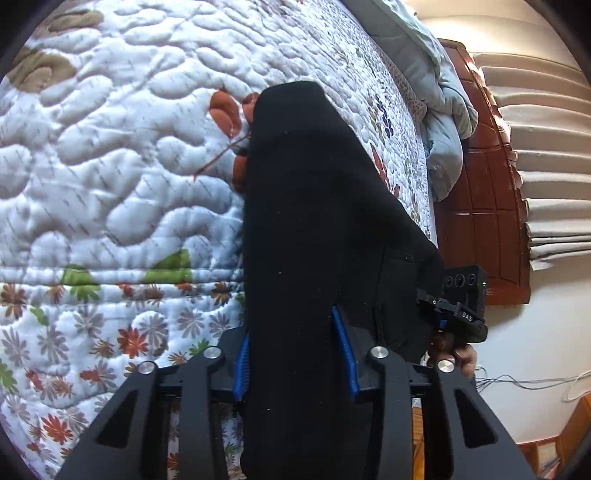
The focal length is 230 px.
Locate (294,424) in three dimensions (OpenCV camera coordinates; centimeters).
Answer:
(0.0, 8.4, 8.7)

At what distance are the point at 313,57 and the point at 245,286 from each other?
0.22 meters

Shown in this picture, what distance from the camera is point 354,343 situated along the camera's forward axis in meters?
0.09

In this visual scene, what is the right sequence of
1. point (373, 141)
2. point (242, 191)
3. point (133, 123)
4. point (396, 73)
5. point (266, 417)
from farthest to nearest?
point (396, 73) → point (373, 141) → point (242, 191) → point (266, 417) → point (133, 123)

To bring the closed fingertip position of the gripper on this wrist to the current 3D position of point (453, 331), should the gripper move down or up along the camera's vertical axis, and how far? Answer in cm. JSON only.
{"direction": "down", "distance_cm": 7.1}

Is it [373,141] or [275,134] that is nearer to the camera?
[275,134]

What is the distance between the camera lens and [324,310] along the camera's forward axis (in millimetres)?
105

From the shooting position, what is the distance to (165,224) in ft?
0.27

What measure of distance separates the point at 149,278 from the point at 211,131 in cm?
7.4

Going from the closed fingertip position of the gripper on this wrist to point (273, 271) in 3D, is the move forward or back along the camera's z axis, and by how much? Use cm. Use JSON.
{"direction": "back", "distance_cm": 3.2}

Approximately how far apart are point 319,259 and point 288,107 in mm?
82

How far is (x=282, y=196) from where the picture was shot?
0.10 meters

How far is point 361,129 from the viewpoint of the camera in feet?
0.76

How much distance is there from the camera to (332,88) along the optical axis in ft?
0.61

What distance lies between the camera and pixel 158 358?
75 mm

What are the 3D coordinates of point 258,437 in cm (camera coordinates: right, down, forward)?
(-1.8, 9.2, 8.3)

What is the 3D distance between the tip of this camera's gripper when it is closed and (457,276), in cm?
24.9

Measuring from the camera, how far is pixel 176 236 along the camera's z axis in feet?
0.28

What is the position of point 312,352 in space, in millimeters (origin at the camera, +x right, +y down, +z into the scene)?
(8, 47, 99)

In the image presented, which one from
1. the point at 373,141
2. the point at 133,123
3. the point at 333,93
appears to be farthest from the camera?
the point at 373,141

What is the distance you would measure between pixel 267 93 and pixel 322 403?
168 mm

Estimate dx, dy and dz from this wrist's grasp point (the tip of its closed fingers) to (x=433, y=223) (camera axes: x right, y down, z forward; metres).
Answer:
(0.575, -0.148, 0.682)

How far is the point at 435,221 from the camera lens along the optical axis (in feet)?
3.16

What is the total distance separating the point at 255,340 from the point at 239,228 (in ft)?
0.18

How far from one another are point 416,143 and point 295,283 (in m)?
0.73

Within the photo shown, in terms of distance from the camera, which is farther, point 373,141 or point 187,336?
point 373,141
